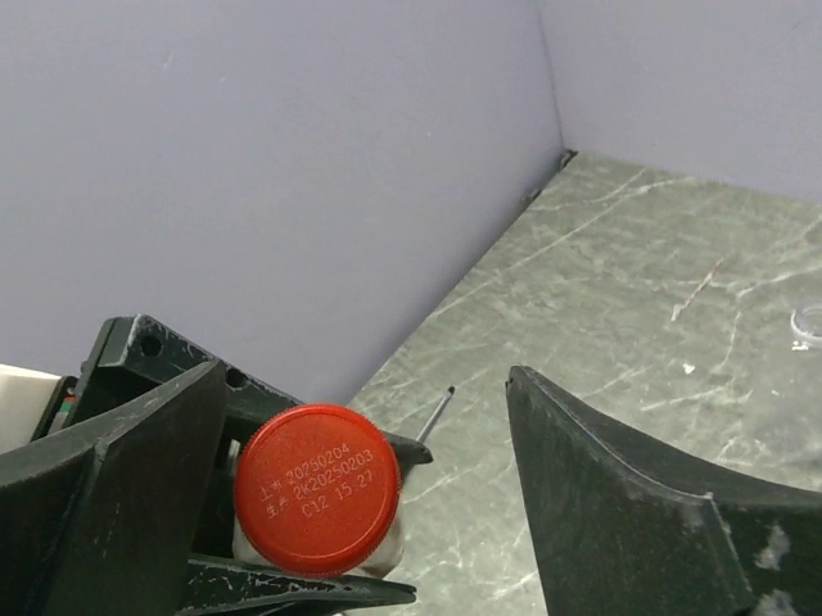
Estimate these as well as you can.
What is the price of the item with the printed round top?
The photo cannot tell.
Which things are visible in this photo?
Visible are black gripper fingers, a container with a red cap, a thin rod with a dark tip, a clear ring-shaped item, small scraps, a green marbled surface and grey panels.
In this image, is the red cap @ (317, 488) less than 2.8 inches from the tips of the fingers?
Yes.
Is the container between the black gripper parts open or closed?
It is closed.
